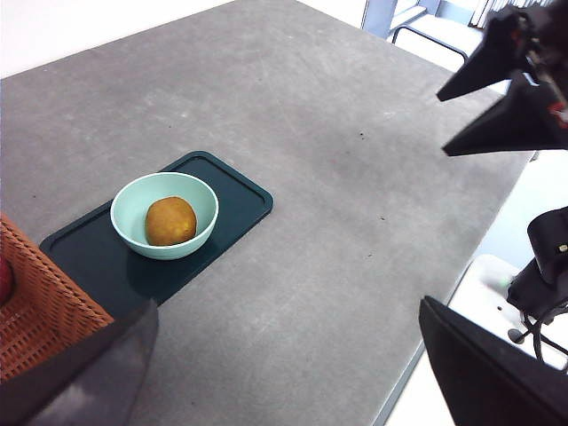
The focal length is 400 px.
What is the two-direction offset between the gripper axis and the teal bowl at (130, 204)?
left: 20 centimeters, down: 9 centimeters
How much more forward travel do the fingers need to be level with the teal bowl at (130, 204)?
36 centimeters
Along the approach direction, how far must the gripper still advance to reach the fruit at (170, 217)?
34 centimeters
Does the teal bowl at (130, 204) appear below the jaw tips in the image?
no
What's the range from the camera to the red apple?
40 centimeters
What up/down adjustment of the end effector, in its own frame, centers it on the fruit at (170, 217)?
down: 10 centimeters
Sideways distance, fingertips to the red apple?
left: 28 centimeters
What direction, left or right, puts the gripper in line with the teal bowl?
left
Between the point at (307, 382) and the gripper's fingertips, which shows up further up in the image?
the gripper's fingertips
